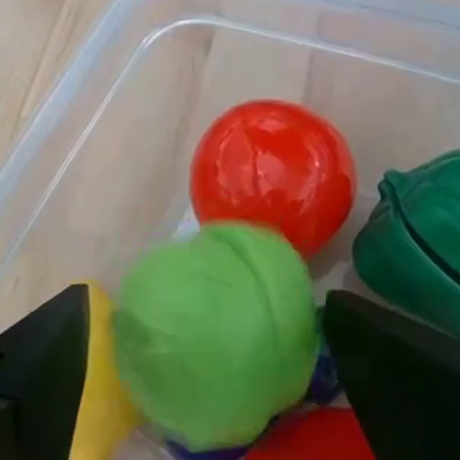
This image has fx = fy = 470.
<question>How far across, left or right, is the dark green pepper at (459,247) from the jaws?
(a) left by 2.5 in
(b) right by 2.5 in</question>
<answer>b</answer>
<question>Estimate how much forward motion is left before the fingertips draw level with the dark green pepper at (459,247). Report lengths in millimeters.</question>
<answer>12 mm</answer>
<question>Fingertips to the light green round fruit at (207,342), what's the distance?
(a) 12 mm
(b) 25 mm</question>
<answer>a</answer>
